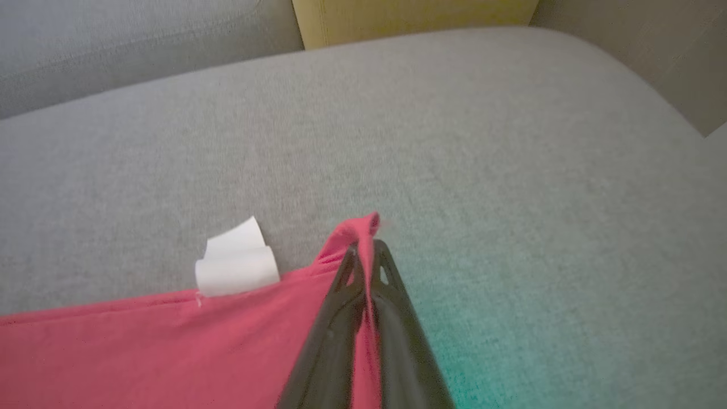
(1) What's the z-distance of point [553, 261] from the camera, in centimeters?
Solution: 13.6 cm.
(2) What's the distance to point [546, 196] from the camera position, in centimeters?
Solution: 15.3 cm.
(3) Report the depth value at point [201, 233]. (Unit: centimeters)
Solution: 14.1 cm.
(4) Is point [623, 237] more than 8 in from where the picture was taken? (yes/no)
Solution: No.
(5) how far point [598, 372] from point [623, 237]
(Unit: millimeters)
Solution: 73 mm.
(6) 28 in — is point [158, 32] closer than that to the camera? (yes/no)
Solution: Yes.
